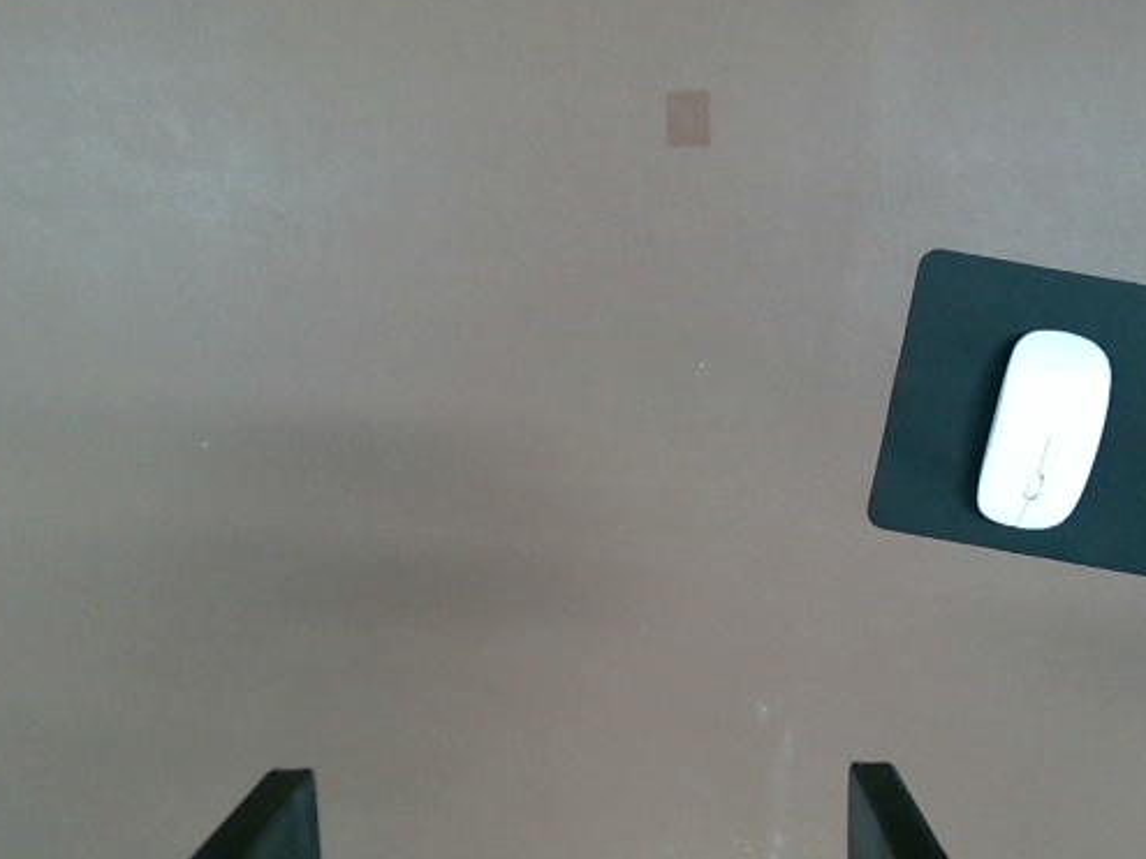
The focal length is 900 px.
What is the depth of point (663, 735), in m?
0.554
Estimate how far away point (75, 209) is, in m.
0.530
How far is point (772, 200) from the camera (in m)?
0.502
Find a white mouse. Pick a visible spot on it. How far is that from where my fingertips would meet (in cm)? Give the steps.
Where the fingertips would meet: at (587, 782), depth: about 16.4 cm
White mouse: at (1056, 385), depth: about 48.7 cm
Forward = object depth - fingertip depth = 48.7 - 16.4 = 32.3 cm
Right of the fingertips: about 23.5 cm
Down from the fingertips: about -9.4 cm
Straight-line distance = sqrt(forward^2 + right^2 + down^2) = sqrt(32.3^2 + 23.5^2 + (-9.4)^2) = 41.0 cm
